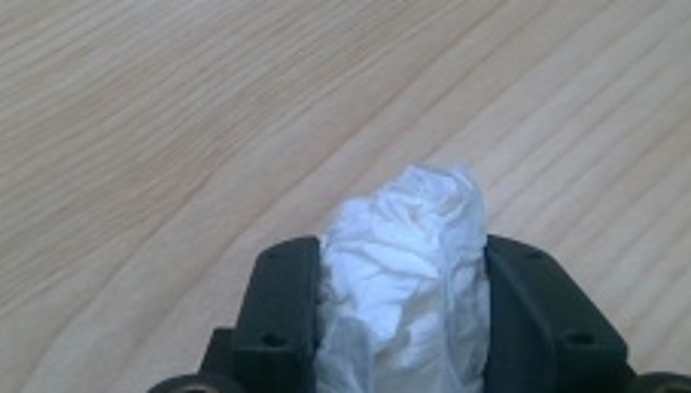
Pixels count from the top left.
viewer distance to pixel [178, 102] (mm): 140
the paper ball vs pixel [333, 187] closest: paper ball
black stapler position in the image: not found
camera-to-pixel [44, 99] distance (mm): 140
